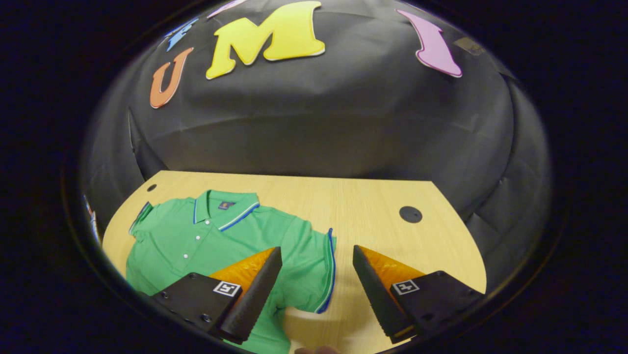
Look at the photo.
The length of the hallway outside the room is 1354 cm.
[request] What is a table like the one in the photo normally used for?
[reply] It is normally used as a flat surface for working or putting things on.
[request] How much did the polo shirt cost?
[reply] The photo can't tell me what the shirt cost.
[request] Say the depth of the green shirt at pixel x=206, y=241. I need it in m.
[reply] about 0.21 meters
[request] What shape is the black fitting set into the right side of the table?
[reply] Round
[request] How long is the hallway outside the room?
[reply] 1354 cm
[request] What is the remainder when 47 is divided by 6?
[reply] The remainder is 5, because 6 times 7 is 42 and 47 minus 42 is 5.
